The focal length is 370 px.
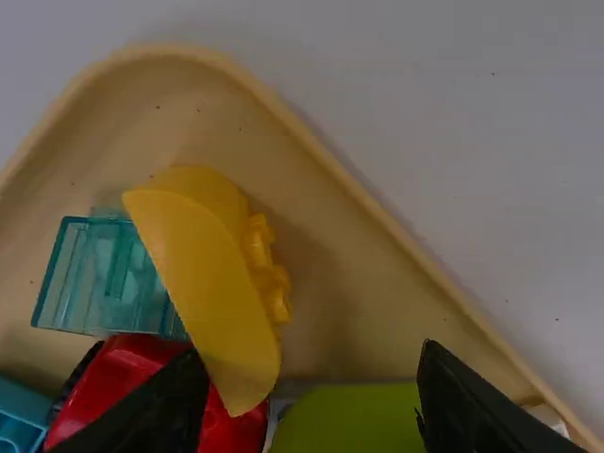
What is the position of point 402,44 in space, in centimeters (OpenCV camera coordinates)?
(2.6, -5.2, 10.3)

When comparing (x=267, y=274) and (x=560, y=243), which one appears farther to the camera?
(x=560, y=243)

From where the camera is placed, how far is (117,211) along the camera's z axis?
112mm

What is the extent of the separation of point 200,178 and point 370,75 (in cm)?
5.6

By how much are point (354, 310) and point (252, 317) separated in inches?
1.84

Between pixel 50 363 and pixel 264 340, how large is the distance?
9.0cm

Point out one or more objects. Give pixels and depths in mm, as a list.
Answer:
- curved yellow block (203, 274): 86 mm

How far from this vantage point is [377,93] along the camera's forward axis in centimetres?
10.7

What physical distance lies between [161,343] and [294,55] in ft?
0.297

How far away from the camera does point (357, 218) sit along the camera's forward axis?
4.55 inches

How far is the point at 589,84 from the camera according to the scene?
0.357 feet

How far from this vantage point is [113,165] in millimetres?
108

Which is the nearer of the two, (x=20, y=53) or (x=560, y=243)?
(x=20, y=53)

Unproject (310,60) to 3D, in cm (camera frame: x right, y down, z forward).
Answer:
(0.0, -4.7, 10.3)

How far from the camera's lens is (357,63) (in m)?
0.104

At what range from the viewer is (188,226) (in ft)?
0.269

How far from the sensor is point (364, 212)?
114mm

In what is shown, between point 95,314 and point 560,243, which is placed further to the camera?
point 560,243
